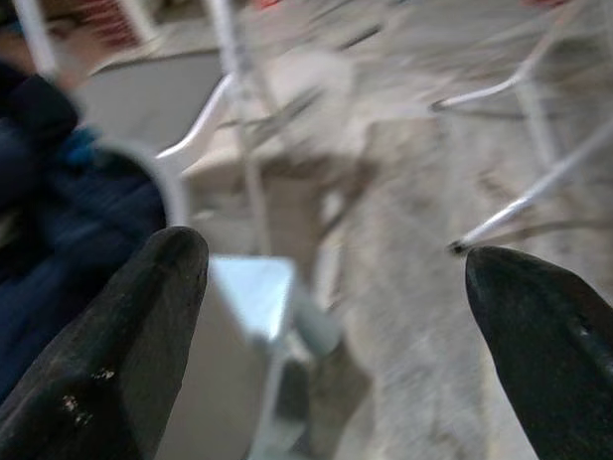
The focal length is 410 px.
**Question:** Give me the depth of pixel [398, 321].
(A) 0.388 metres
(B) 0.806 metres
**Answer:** (B) 0.806 metres

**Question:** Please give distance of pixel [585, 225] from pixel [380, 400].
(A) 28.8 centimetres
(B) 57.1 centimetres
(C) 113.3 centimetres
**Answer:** (B) 57.1 centimetres

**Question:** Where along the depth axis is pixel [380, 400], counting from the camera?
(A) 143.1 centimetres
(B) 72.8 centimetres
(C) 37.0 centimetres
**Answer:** (B) 72.8 centimetres

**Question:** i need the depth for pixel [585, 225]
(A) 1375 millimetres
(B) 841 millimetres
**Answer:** (B) 841 millimetres

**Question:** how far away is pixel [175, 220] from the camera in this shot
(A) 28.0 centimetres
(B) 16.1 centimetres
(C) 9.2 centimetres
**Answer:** (A) 28.0 centimetres

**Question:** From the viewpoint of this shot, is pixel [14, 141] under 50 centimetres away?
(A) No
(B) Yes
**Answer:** (B) Yes

